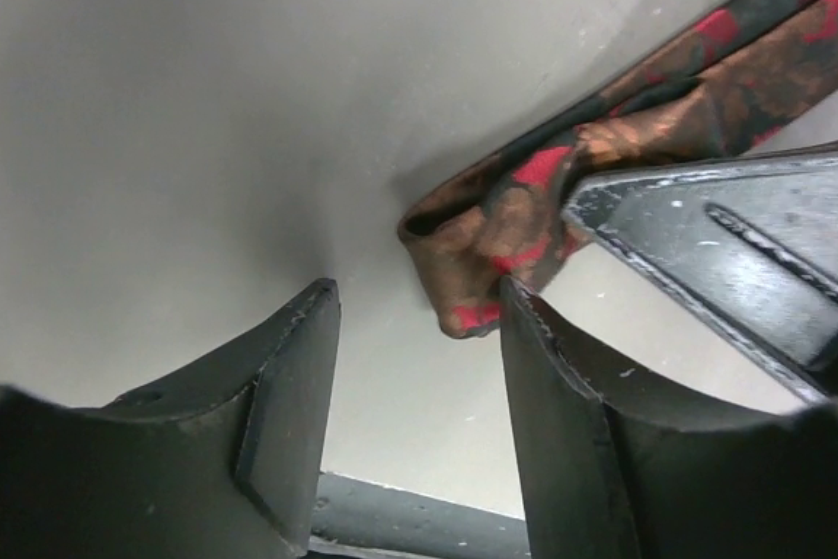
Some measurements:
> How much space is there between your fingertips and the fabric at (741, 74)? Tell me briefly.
It's 0.120m.
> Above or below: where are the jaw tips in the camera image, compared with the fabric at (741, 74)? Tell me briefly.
In the camera image, the jaw tips are below the fabric at (741, 74).
